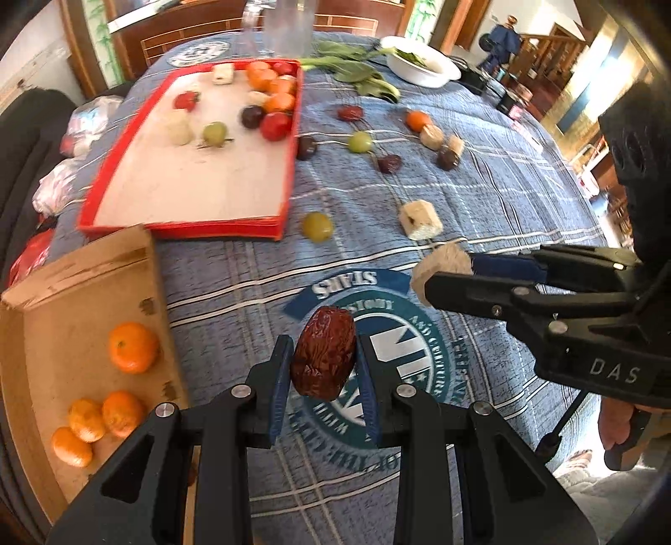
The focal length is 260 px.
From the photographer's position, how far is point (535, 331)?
0.204 ft

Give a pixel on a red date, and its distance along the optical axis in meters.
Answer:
(323, 351), 0.106 meters

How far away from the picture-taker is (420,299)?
0.413ft

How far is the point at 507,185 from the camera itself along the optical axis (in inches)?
10.81

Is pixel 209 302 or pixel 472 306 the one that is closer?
pixel 472 306

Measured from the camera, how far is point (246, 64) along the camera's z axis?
0.889 ft

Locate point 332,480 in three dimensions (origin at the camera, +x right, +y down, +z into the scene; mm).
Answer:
(6, 142, 137)

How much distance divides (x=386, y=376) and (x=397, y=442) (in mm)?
26

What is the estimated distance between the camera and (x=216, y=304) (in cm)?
17.8

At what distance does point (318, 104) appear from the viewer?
0.883 feet

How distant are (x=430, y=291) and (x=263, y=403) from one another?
0.286ft

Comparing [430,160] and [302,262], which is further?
[430,160]

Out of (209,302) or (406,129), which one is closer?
(209,302)

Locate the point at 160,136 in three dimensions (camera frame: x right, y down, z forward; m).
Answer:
(-0.195, -0.166, 0.231)

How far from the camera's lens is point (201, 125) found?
243 millimetres

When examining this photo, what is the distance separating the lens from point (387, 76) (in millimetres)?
344

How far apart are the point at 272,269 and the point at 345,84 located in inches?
12.35

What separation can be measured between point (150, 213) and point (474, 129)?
0.453 meters
